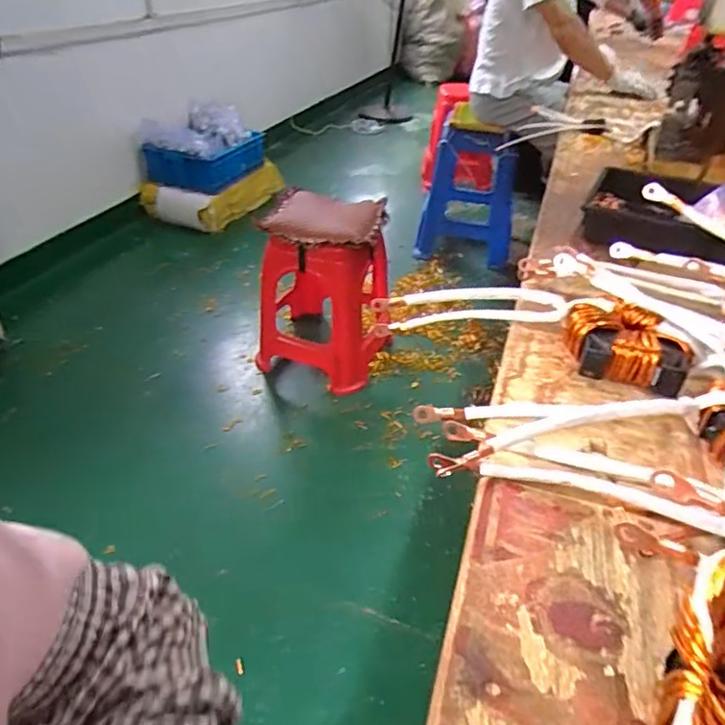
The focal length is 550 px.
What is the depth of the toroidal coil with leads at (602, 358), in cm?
66.3
